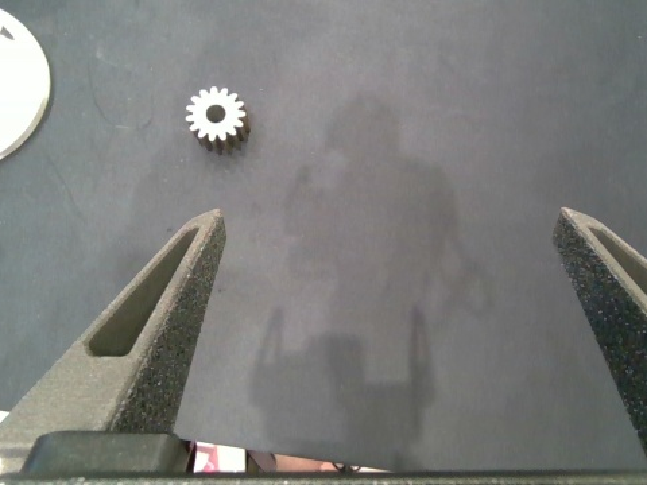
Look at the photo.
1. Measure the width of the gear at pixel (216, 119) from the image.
3.9 cm.
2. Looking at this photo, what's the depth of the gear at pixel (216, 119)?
32.8 cm.
